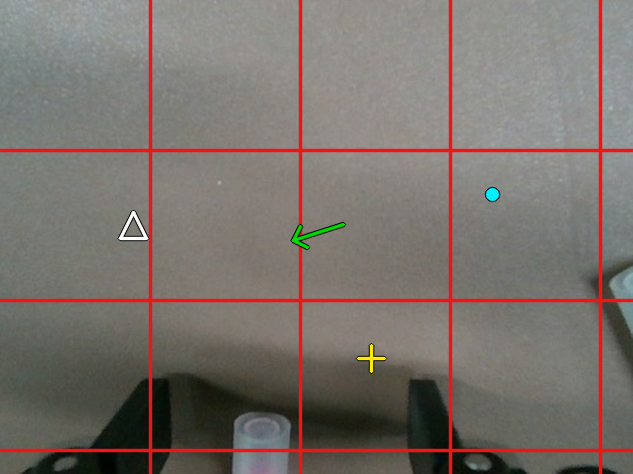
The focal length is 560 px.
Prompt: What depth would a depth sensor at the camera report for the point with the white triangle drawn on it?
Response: 15.1 centimetres.

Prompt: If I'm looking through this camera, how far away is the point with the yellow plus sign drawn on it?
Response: 15.8 centimetres.

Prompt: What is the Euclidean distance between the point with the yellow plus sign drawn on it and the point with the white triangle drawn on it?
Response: 7.4 centimetres.

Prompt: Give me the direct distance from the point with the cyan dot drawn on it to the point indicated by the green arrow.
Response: 5.4 centimetres.

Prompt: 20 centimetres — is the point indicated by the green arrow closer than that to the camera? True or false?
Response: True.

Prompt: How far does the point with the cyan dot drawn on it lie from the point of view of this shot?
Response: 14.6 centimetres.

